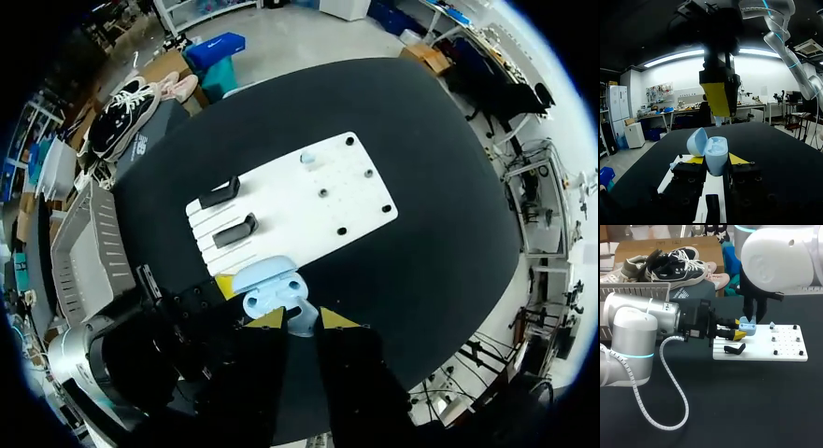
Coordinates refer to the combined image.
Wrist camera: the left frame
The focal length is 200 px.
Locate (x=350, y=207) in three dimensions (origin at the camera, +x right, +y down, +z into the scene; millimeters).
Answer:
(70, -39, 280)

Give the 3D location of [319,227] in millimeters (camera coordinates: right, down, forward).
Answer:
(23, -10, 277)

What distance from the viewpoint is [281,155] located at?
0.946ft

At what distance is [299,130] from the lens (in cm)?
29.2

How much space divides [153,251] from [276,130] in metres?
0.295

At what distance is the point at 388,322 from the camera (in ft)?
0.928

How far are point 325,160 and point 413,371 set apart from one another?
43.6 cm

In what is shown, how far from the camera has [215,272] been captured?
10.53 inches

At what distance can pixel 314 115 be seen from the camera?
0.968ft

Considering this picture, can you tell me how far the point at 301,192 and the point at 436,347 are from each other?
1.316ft

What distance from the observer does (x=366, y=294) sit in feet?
0.928

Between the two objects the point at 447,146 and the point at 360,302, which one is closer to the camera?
the point at 360,302

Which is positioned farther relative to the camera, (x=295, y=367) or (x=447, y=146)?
(x=447, y=146)

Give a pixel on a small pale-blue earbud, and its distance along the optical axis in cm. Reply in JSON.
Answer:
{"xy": [301, 324], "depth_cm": 10.3}

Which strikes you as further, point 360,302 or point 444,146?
point 444,146

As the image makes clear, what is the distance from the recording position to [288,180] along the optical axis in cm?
27.8

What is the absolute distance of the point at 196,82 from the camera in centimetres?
51.3

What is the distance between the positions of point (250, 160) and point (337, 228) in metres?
0.170
